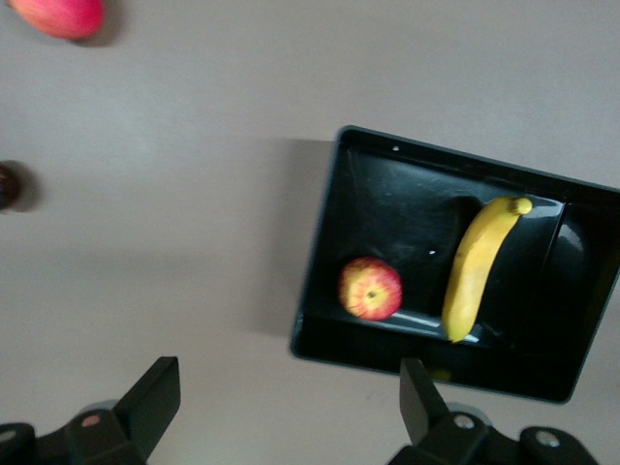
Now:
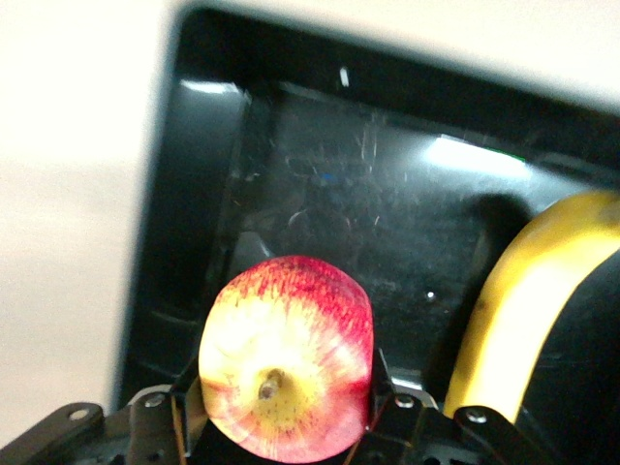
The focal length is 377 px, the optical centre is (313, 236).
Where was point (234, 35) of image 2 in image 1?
[351, 134]
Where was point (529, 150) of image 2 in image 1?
[478, 175]
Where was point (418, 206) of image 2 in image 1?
[423, 205]
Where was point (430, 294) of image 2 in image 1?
[432, 252]
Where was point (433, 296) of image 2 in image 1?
[433, 253]
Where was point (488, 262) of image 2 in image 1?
[460, 232]
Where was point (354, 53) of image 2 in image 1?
[405, 144]
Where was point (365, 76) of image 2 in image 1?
[406, 148]
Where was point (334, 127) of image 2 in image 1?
[380, 165]
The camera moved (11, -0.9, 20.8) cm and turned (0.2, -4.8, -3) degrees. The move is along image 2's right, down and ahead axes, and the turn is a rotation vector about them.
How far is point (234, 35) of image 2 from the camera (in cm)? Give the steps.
In image 1: (351, 134)
Lens distortion: small
Corrected for the turn = (351, 134) rotated by (-0.2, 4.8, 3) degrees = (389, 137)
Parallax in x = 389 - 234 = 155 px
Pixels from centre = 389 - 313 = 76 px
Depth = (focal length * move right - pixels from centre * move ahead) / parallax = (377 * 11 - 76 * 20.8) / 155 = (4147 - 1580.8) / 155 = 2566.2 / 155 = 16.6 cm
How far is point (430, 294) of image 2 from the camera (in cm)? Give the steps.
In image 1: (432, 252)
Lens distortion: small
Corrected for the turn = (432, 252) rotated by (-0.2, 4.8, 3) degrees = (467, 261)
Parallax in x = 467 - 430 = 37 px
Pixels from centre = 467 - 313 = 154 px
Depth = (focal length * move right - pixels from centre * move ahead) / parallax = (377 * 11 - 154 * 20.8) / 37 = (4147 - 3203.2) / 37 = 943.8 / 37 = 25.5 cm
